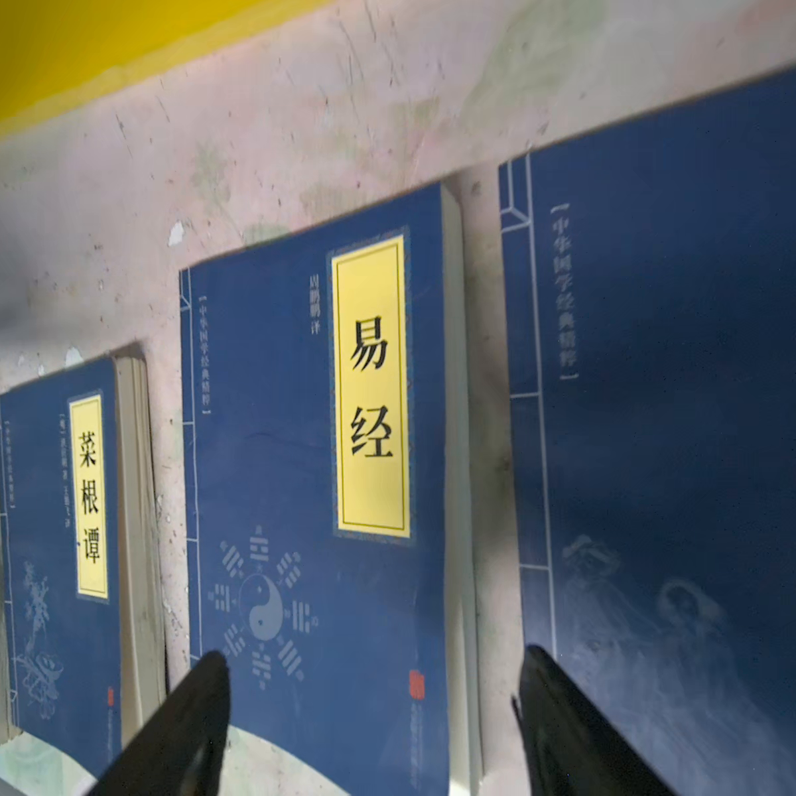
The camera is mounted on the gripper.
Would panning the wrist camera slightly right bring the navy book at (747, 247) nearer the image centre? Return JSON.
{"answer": "yes"}
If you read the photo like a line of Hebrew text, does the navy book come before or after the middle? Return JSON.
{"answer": "before"}
